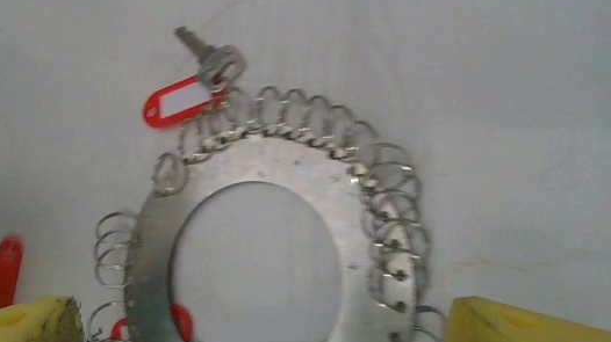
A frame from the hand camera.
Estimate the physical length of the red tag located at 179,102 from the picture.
3.9 centimeters
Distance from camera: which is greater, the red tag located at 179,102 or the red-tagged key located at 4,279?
The red-tagged key
